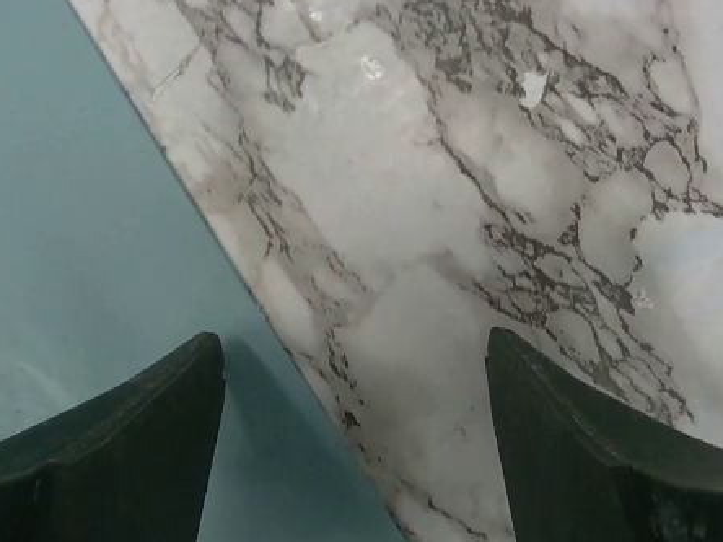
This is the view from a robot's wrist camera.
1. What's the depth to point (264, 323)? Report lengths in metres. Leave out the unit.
0.160
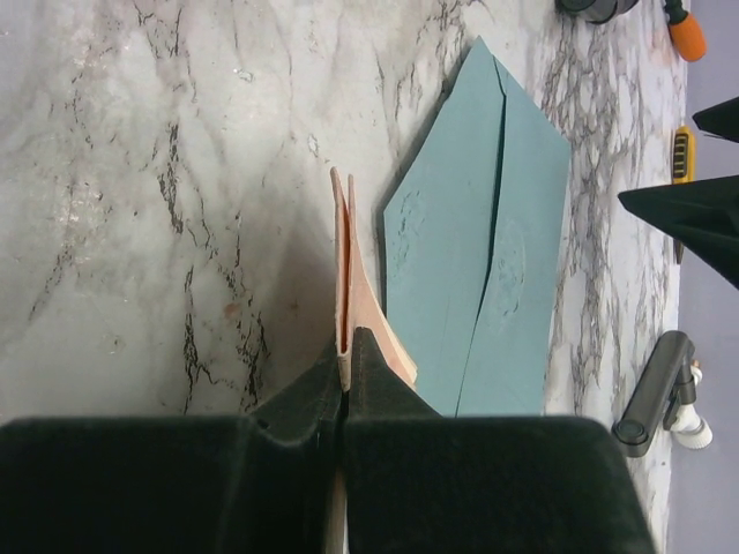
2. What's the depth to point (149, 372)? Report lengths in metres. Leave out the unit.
0.123
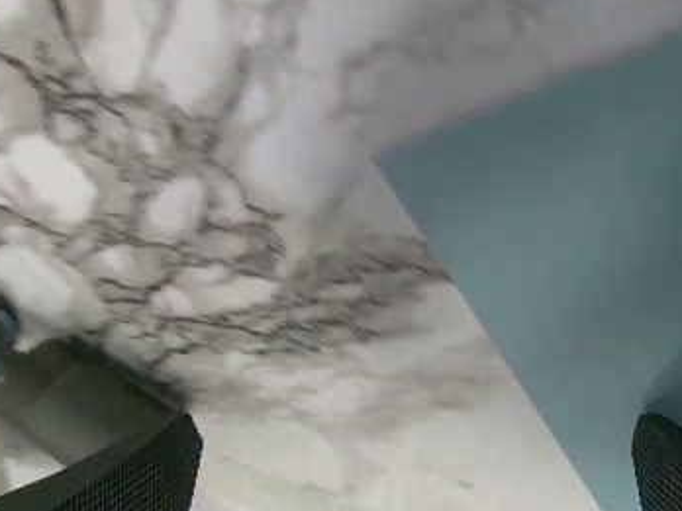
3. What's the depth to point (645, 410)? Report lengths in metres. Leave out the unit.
0.143
